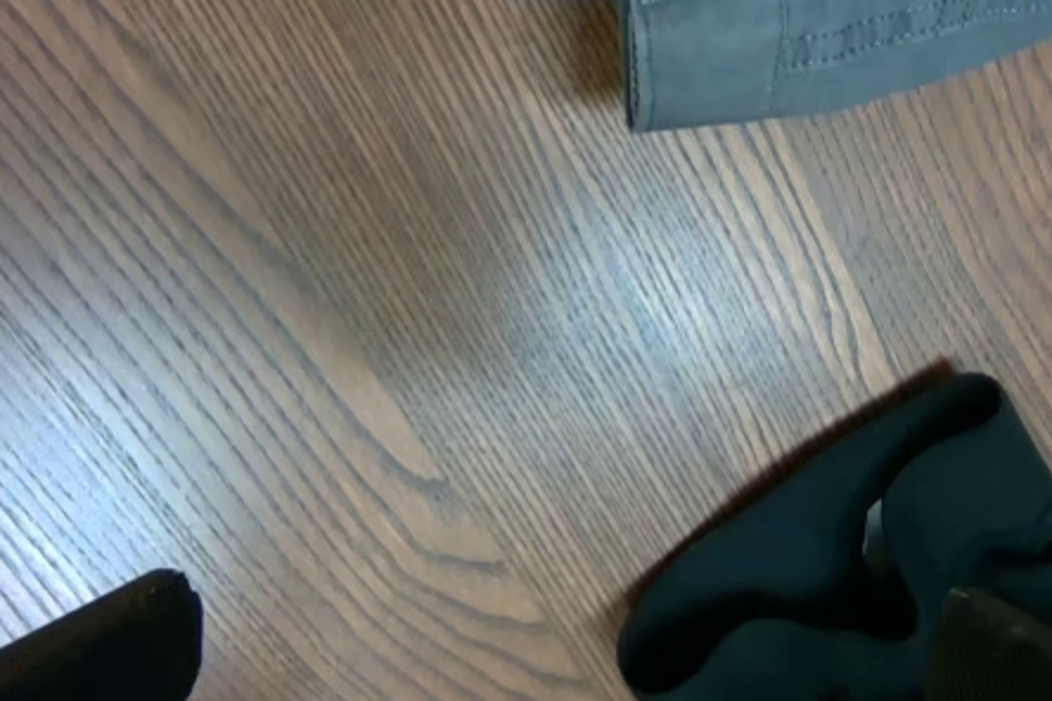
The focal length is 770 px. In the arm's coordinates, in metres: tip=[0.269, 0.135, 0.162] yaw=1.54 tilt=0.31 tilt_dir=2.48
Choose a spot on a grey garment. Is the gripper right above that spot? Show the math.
Grey garment: pixel (799, 13)
Going straight down, the gripper lands at: (473, 339)
Error right in the picture ≈ 0.077 m
Error up in the picture ≈ 0.094 m
Picture right, in the arm's axes = (cos(yaw), sin(yaw)) = (cos(1.54), sin(1.54)) = (0.031, 1.000)
Picture up, in the arm's axes = (-sin(yaw), cos(yaw)) = (-1.000, 0.031)
Move = error right × picture right + error up × picture up = 0.077 × (0.031, 1.000) + 0.094 × (-1.000, 0.031) = (-0.092, 0.080) m
New position = tip + move = (0.269, 0.135) + (-0.092, 0.080) = (0.177, 0.215) m
Distance to move = √((-0.092)² + 0.080²) = 0.122 m
Lined up (within 0.02 m)? 0.122 ≥ 0.02, so no
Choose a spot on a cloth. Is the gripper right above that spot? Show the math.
Cloth: pixel (773, 640)
Going straight down, the gripper lands at: (473, 339)
Error right in the picture ≈ 0.106 m
Error up in the picture ≈ -0.112 m
Picture right, in the arm's axes = (cos(yaw), sin(yaw)) = (cos(1.54), sin(1.54)) = (0.031, 1.000)
Picture up, in the arm's axes = (-sin(yaw), cos(yaw)) = (-1.000, 0.031)
Move = error right × picture right + error up × picture up = 0.106 × (0.031, 1.000) + (-0.112) × (-1.000, 0.031) = (0.115, 0.103) m
New position = tip + move = (0.269, 0.135) + (0.115, 0.103) = (0.384, 0.238) m
Distance to move = √(0.115² + 0.103²) = 0.154 m
Lined up (within 0.02 m)? 0.154 ≥ 0.02, so no
